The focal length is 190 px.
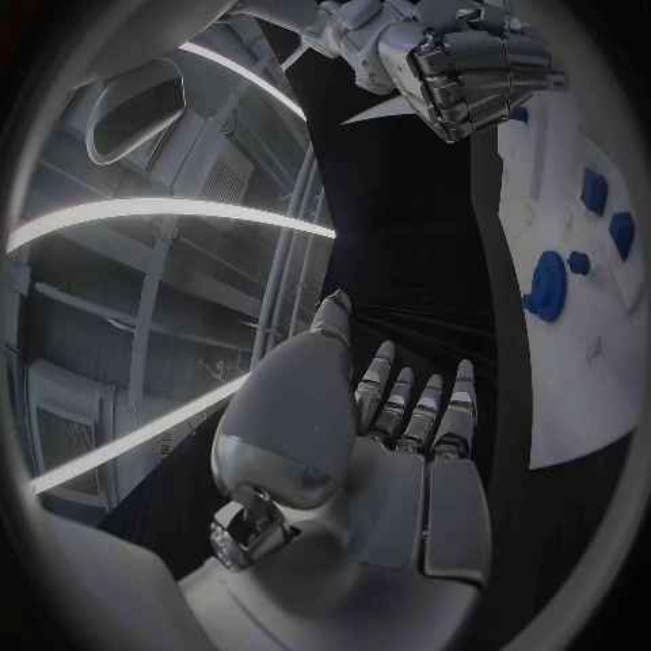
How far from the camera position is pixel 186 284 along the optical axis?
5.636ft

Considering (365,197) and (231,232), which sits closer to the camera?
(365,197)

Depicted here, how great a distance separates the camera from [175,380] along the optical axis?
6.009 ft

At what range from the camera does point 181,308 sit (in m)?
1.763

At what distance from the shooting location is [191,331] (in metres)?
1.892

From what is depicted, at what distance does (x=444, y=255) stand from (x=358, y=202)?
0.789 metres

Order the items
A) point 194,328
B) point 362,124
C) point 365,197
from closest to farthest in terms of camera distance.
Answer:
point 362,124
point 365,197
point 194,328

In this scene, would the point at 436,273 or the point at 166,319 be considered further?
the point at 166,319

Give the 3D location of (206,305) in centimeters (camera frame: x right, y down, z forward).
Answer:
(-150.1, -21.0, 198.4)

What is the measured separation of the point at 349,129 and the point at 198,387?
2.763 m

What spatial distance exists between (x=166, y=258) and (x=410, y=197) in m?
2.385

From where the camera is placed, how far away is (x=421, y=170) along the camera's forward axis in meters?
0.937

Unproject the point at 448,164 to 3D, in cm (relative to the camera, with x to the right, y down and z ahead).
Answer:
(71.2, -77.6, 80.7)

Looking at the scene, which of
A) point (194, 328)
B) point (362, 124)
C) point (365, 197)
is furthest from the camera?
point (194, 328)

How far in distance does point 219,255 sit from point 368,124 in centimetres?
196.6

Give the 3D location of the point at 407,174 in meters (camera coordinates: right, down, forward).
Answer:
(0.525, -0.817, 1.011)

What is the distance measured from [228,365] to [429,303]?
236.8cm

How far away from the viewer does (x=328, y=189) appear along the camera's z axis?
4.779ft

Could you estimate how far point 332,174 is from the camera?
52.41 inches

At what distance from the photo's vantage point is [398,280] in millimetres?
1191

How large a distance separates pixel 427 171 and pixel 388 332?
87.1cm

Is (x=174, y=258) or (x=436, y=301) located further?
(x=174, y=258)

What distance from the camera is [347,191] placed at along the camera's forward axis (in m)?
1.392
